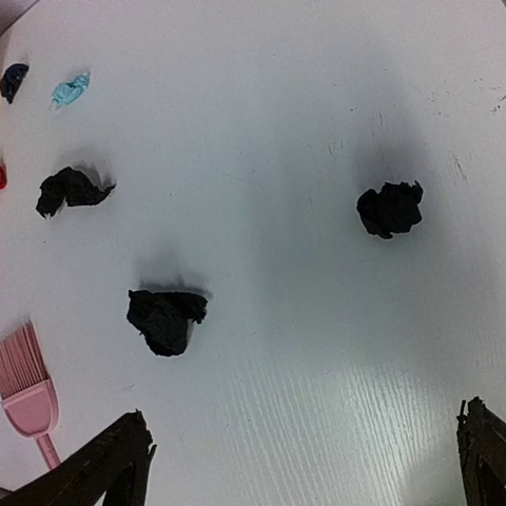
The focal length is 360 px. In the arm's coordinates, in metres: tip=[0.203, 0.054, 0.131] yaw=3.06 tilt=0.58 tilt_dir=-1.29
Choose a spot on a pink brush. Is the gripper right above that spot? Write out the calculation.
Pink brush: pixel (16, 363)
Going straight down, the gripper lands at: (352, 349)
Error right in the picture ≈ -0.359 m
Error up in the picture ≈ -0.047 m
Picture right, in the arm's axes = (cos(yaw), sin(yaw)) = (cos(3.06), sin(3.06)) = (-0.997, 0.082)
Picture up, in the arm's axes = (-sin(yaw), cos(yaw)) = (-0.082, -0.997)
Move = error right × picture right + error up × picture up = -0.359 × (-0.997, 0.082) + (-0.047) × (-0.082, -0.997) = (0.362, 0.017) m
New position = tip + move = (0.203, 0.054) + (0.362, 0.017) = (0.565, 0.071) m
Length of the move = √(0.362² + 0.017²) = 0.362 m
Lined up (within 0.02 m)? 0.362 ≥ 0.02, so no
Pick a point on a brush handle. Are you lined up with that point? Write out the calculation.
Brush handle: pixel (44, 443)
Going straight down, the gripper lands at: (352, 349)
Error right in the picture ≈ -0.327 m
Error up in the picture ≈ -0.136 m
Picture right, in the arm's axes = (cos(yaw), sin(yaw)) = (cos(3.06), sin(3.06)) = (-0.997, 0.082)
Picture up, in the arm's axes = (-sin(yaw), cos(yaw)) = (-0.082, -0.997)
Move = error right × picture right + error up × picture up = -0.327 × (-0.997, 0.082) + (-0.136) × (-0.082, -0.997) = (0.337, 0.109) m
New position = tip + move = (0.203, 0.054) + (0.337, 0.109) = (0.540, 0.163) m
Length of the move = √(0.337² + 0.109²) = 0.354 m
Lined up (within 0.02 m)? 0.354 ≥ 0.02, so no
